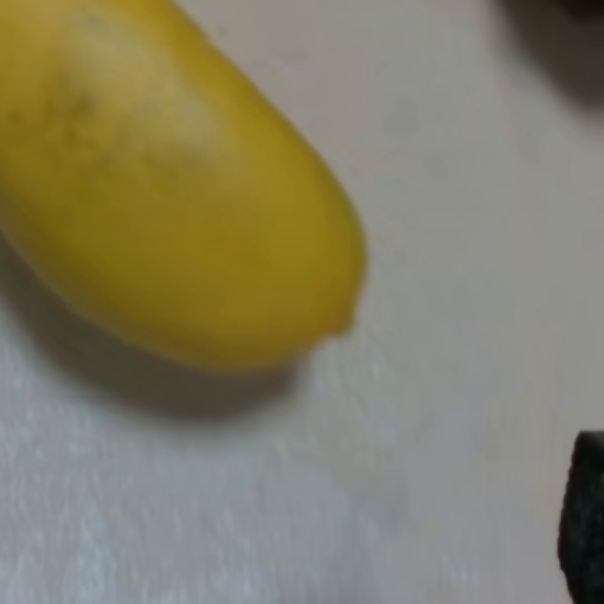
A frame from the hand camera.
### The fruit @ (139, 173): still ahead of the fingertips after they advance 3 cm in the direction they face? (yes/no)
yes

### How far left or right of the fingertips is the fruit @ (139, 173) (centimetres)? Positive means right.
-1.5

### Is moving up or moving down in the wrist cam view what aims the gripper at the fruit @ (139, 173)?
up

